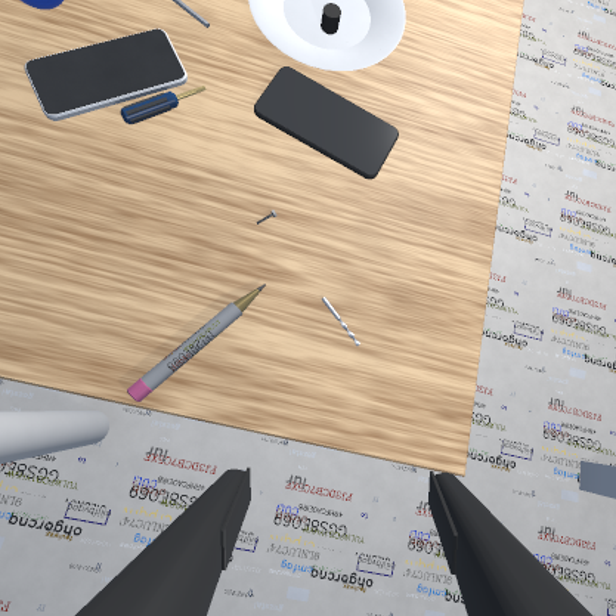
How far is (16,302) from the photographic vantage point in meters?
0.39

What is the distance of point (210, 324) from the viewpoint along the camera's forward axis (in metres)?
0.39

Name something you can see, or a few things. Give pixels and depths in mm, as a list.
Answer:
- cap [330,18]: 469 mm
- marker [191,347]: 383 mm
- phone [327,121]: 457 mm
- screwdriver [154,105]: 432 mm

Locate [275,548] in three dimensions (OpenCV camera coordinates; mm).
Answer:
(-87, 662, 1184)

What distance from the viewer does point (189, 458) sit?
47.88 inches

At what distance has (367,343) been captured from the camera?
415mm

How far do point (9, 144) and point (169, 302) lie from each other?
21.4 cm

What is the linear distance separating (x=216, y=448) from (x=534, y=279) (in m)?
1.19

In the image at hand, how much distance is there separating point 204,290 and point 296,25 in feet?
1.06

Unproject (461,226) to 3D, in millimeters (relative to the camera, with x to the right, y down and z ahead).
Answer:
(168, -88, 455)

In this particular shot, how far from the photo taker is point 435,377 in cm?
41.4

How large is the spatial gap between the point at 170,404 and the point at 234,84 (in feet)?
1.10

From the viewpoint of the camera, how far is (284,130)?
45.3cm

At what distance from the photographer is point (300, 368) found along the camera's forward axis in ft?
1.32

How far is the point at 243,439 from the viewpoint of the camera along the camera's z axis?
4.070ft
